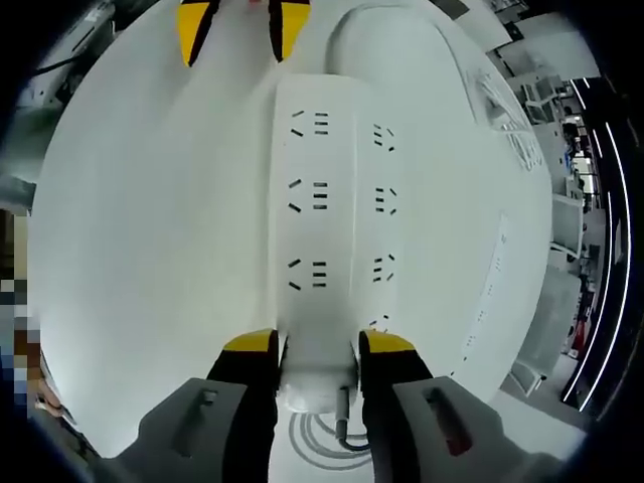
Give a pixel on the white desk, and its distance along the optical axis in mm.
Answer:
(151, 252), 115 mm

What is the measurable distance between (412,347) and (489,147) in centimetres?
31.7

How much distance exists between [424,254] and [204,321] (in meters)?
0.20

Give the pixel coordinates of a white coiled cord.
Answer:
(327, 444)

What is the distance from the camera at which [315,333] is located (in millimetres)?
108

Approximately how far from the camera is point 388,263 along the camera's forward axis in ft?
0.47

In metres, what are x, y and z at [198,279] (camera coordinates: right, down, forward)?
(-0.085, 0.027, 0.130)

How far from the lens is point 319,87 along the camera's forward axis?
112 millimetres

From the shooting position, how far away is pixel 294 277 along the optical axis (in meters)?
0.12

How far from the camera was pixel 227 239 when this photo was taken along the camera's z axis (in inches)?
5.31

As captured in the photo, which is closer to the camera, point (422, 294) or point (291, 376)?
point (291, 376)

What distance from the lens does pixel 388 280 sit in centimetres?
14.6

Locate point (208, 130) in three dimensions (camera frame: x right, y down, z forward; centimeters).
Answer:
(-7.9, -7.7, 12.0)

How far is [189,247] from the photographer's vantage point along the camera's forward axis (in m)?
0.13

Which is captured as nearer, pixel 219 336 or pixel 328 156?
pixel 328 156

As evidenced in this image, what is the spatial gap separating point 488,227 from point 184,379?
15.51 inches

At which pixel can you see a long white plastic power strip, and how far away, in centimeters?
(337, 200), 12.0 centimeters

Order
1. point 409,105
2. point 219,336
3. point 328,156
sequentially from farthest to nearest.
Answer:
point 409,105 > point 219,336 > point 328,156

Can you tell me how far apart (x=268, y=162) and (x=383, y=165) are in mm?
79

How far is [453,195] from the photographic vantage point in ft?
0.65
